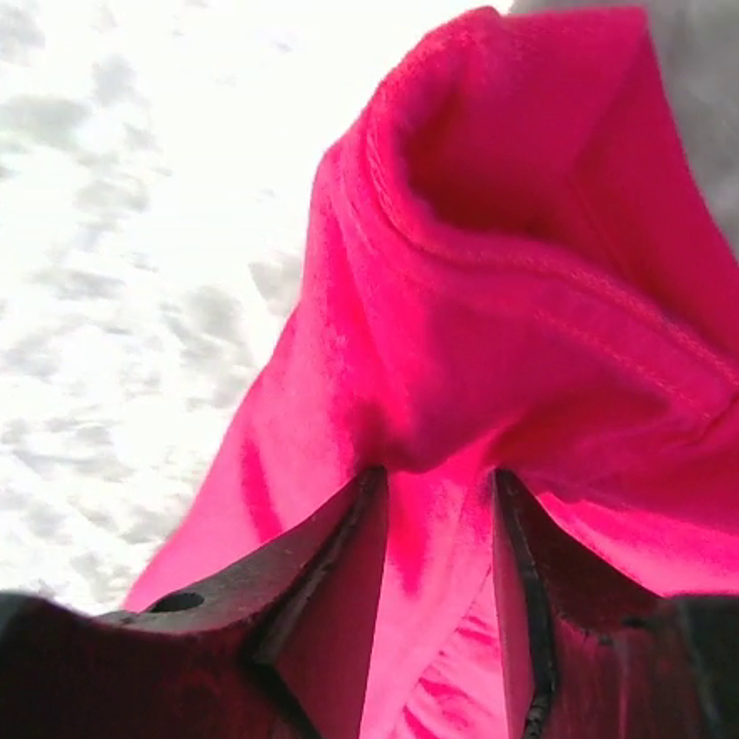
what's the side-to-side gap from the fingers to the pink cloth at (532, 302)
right by 1.8cm
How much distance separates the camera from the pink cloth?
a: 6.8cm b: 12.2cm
b: 12.2cm
